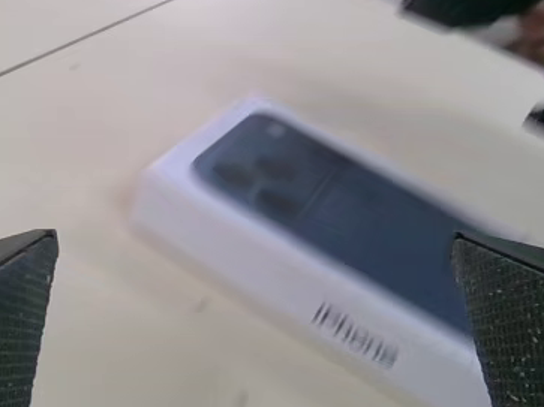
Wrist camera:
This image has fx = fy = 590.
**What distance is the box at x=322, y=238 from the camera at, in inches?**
Looks like 8.5 in.

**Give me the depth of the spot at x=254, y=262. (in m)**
The camera is 0.208 m from the spot at x=254, y=262.

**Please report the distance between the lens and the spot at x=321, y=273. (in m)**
It's roughly 0.203 m from the lens.

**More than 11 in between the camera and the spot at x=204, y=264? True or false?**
False.

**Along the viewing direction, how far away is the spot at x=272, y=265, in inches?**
It's about 8.1 in away.

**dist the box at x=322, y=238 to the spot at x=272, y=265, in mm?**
They're about 22 mm apart.

